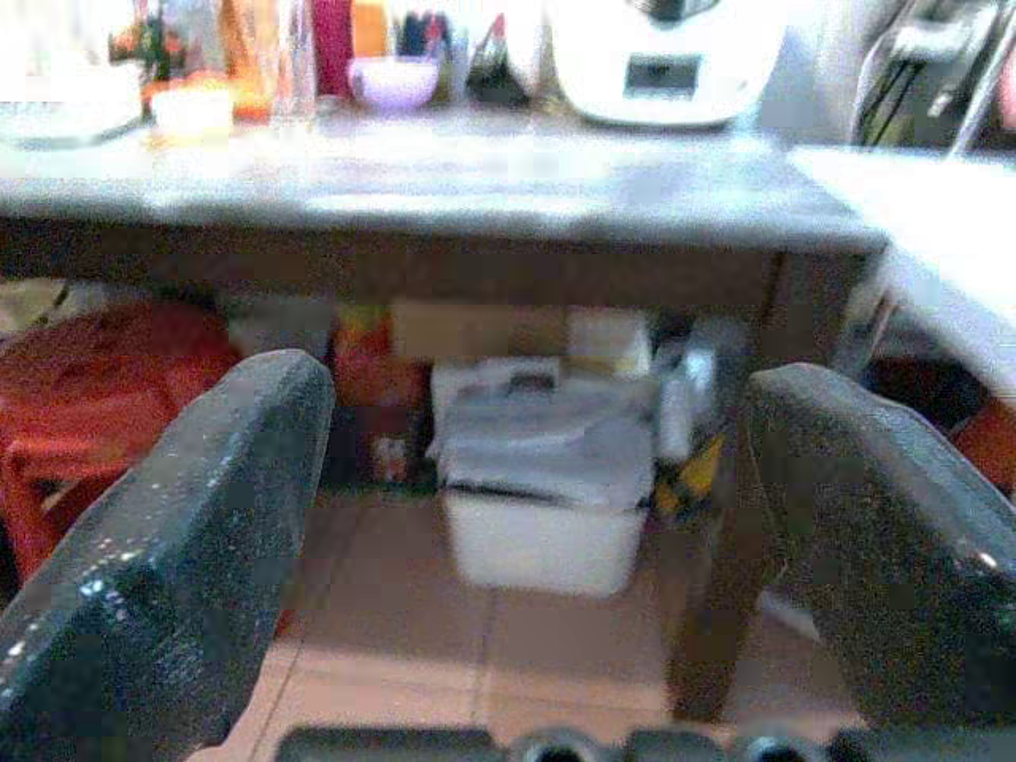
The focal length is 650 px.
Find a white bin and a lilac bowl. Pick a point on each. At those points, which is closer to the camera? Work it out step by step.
White bin: at (510, 540), depth ≈ 100.8 cm
Lilac bowl: at (392, 83), depth ≈ 91.1 cm
Depths: 91.1 < 100.8
Answer: lilac bowl
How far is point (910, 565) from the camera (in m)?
0.066
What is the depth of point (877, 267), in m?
0.497
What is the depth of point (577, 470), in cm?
93.8
